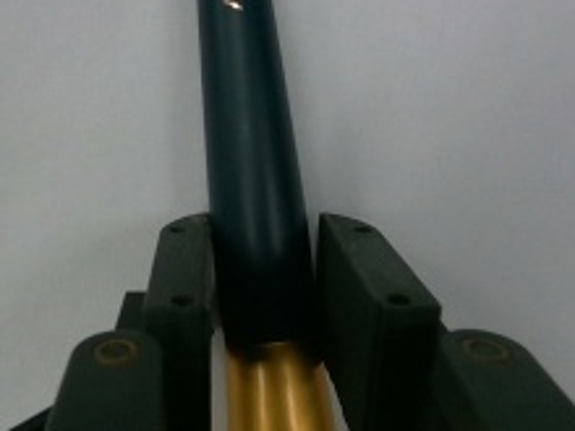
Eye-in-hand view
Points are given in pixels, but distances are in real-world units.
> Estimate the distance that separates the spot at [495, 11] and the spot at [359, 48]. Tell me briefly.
2.6 centimetres or so.
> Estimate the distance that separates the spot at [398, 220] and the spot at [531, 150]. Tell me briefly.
2.8 centimetres or so.
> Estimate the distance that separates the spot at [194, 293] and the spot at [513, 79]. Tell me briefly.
7.6 centimetres or so.
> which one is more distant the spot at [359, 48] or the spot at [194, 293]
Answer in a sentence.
That's the spot at [359, 48].
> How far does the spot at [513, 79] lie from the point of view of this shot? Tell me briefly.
Estimated at 11.2 centimetres.
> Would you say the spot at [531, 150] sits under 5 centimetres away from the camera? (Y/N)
N.
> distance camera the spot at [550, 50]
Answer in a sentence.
It's roughly 11.2 centimetres from the lens.
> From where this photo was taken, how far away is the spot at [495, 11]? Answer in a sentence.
The camera is 11.0 centimetres from the spot at [495, 11].
